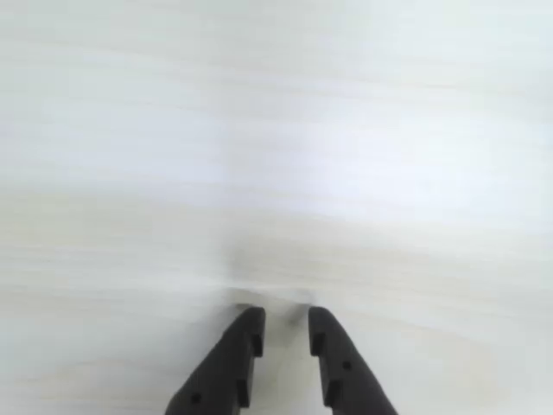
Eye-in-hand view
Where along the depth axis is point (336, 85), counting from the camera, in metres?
0.119 m.
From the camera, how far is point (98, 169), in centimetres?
12.0 cm.
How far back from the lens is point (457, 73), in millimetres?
119 mm.
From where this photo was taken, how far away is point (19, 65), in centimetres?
11.8 cm.
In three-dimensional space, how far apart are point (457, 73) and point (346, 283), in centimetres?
9.4 cm.
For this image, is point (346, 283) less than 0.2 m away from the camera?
Yes.
